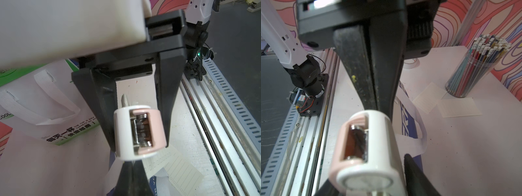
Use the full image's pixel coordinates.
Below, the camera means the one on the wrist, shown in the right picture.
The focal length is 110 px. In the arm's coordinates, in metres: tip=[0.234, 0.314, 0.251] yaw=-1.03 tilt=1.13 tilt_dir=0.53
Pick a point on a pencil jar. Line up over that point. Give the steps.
Pencil jar: pixel (470, 76)
Going straight down, the gripper lands at: (375, 180)
Gap right in the image: about 0.304 m
Gap up in the image: about 0.254 m
Image right, in the arm's axes = (cos(yaw), sin(yaw)) = (cos(-1.03), sin(-1.03)) = (0.515, -0.857)
Image up, in the arm's axes = (-sin(yaw), cos(yaw)) = (0.857, 0.515)
Move = gap right * image right + gap up * image up = 0.304 * (0.515, -0.857) + 0.254 * (0.857, 0.515) = (0.374, -0.130) m
New position = tip + move = (0.234, 0.314) + (0.374, -0.130) = (0.608, 0.184) m
Length of the move = sqrt(0.374^2 + (-0.130)^2) = 0.396 m
Lined up before moving (within 0.02 m)? 0.396 >= 0.02, so no
